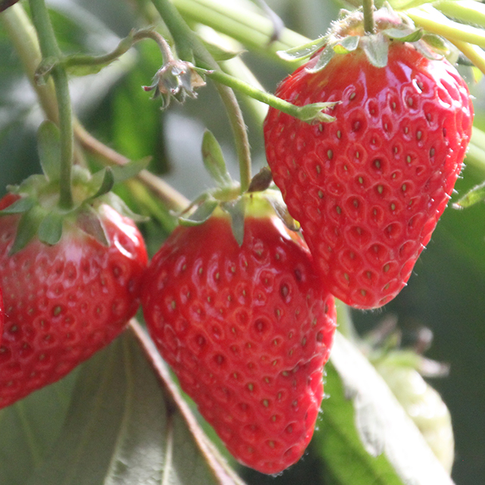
1. Does the red strawberry @ column 371, row 164 have a width larger than 2 cm? Answer yes or no.
Yes
2. Edge to edge, how wide is the green sepal @ column 49, row 150? (Unit: cm) Leave out the unit.
0.4
3. how long is the red strawberry @ column 371, row 164
(Unit: cm) Leave out the unit.
4.7
4. Which is at a greater distance from the camera, the green sepal @ column 49, row 150 or the strawberry calyx @ column 367, row 41?
green sepal
5. Checking: how far is the green stem @ column 274, row 99 from my camera right now? (Unit: cm) Leave out the unit.
15.1
6. How long is the green sepal @ column 49, row 150 please? (Unit: cm) Leave out the unit.
1.1
